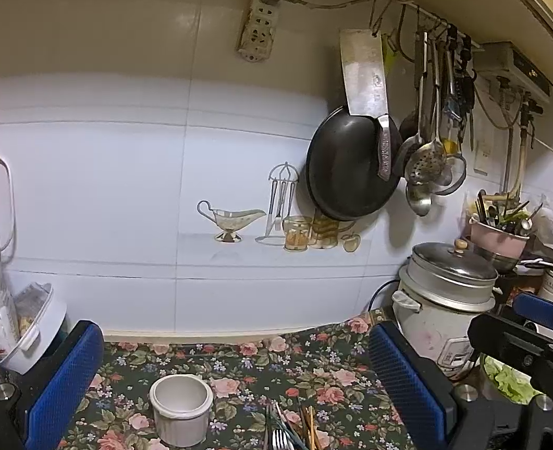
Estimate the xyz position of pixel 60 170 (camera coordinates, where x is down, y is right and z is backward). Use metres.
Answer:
(-0.103, -0.385, -0.477)

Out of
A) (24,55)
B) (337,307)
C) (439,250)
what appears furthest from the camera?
(337,307)

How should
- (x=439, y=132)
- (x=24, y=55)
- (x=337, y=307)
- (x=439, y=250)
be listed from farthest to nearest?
(x=337, y=307) → (x=439, y=250) → (x=439, y=132) → (x=24, y=55)

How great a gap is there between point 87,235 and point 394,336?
57.7 centimetres

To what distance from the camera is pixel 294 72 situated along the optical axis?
1.888 ft

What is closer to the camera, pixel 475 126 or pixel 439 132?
pixel 439 132

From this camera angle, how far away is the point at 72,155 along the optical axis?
0.479m

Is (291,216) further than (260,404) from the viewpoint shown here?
Yes

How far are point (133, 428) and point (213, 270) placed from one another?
34.5 centimetres

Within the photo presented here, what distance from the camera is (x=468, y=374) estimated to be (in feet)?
2.097

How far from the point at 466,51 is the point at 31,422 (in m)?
0.924

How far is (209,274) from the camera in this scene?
0.631 meters

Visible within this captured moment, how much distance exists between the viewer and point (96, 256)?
0.542 metres

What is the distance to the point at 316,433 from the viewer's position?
18.41 inches

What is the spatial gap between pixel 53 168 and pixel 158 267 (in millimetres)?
280

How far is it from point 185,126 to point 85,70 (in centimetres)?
21.8

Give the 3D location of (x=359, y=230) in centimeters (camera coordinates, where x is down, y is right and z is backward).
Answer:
(1.2, 19.2, -72.5)

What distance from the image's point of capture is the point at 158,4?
1.491 feet

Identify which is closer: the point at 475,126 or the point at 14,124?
the point at 14,124

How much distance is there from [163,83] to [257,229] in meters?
0.333

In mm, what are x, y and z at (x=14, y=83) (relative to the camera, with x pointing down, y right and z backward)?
(-268, -468, -396)

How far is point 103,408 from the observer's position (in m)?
0.425

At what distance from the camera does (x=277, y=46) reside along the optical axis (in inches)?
21.64
